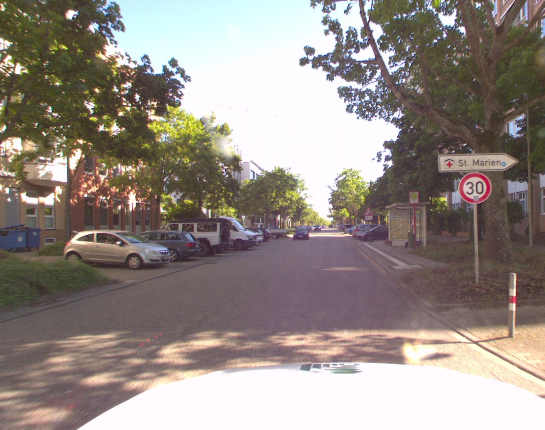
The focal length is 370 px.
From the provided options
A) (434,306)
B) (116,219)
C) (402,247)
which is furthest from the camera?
(116,219)

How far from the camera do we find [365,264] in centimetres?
1454

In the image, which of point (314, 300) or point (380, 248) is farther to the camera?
point (380, 248)

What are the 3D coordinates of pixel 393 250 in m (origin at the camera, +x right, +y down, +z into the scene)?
(6.31, 1.81, 17.98)

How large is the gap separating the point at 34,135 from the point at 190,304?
6282 mm

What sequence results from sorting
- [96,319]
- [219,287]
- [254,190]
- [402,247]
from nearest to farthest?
1. [96,319]
2. [219,287]
3. [402,247]
4. [254,190]

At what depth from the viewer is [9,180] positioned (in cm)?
2324

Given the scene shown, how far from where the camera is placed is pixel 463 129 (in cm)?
840

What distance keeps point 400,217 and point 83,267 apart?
55.5ft

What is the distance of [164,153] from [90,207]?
729 cm

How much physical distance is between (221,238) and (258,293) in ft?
39.7

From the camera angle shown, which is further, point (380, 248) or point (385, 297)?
point (380, 248)

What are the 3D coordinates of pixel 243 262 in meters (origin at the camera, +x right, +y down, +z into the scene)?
(-1.17, 2.08, 16.60)

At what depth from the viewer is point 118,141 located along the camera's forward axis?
496 inches

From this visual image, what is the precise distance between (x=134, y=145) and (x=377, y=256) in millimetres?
10324

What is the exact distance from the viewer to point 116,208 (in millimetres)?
34073

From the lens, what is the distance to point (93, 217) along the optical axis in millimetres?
30556

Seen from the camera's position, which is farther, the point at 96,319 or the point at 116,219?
the point at 116,219

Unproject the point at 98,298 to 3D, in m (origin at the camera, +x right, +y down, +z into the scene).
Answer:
(-3.83, 1.89, 8.91)

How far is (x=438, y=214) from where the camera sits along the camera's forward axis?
38.4 metres

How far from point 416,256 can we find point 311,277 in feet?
19.7

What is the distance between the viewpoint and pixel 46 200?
26.0 meters

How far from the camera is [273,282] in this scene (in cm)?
1010
